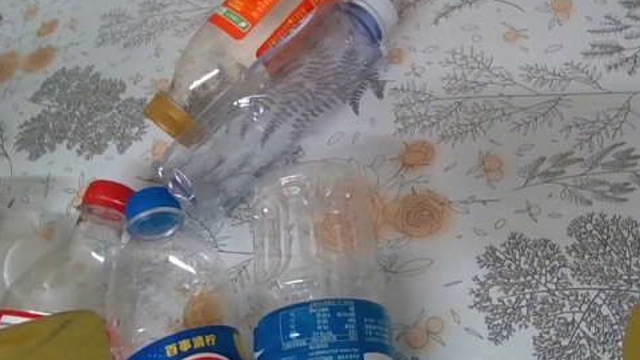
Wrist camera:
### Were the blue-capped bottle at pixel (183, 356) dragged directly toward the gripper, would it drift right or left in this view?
right

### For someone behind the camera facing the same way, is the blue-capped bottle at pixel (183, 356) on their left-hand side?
yes

